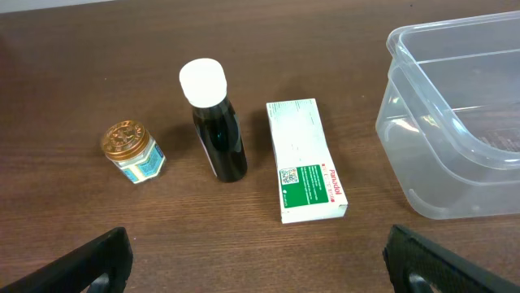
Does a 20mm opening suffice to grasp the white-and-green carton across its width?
nope
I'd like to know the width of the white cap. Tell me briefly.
It measures about 28mm.
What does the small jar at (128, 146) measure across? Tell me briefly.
I'd estimate 37mm.
